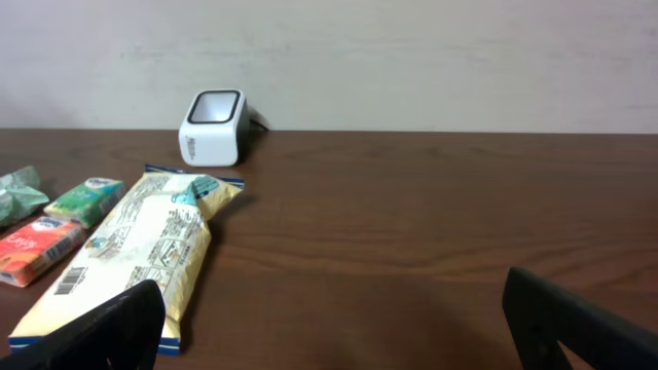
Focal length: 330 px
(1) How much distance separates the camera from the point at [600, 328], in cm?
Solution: ~6.2 cm
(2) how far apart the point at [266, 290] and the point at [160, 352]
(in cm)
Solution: ~9.5 cm
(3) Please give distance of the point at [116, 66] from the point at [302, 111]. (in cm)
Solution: ~34.7 cm
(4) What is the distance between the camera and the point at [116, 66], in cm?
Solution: ~59.9 cm
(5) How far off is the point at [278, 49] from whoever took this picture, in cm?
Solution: ~55.2 cm
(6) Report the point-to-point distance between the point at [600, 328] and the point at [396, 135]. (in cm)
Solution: ~54.7 cm
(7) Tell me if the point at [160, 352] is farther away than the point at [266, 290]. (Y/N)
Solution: N
